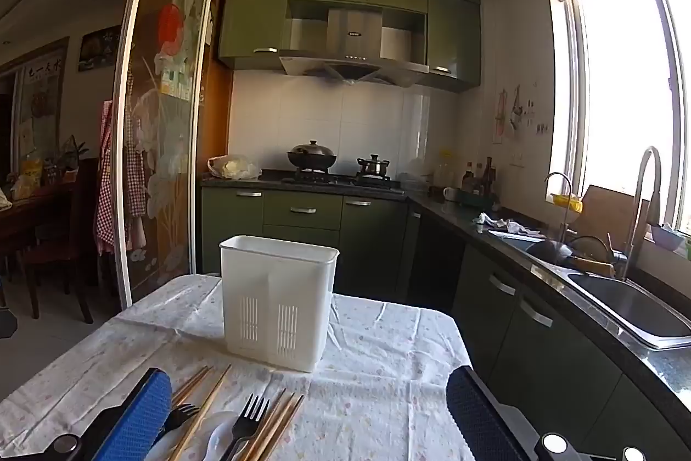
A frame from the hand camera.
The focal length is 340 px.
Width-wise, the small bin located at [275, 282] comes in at 14.2 cm.
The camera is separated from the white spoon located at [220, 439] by 31.8 cm.
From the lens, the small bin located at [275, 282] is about 40.7 cm away.
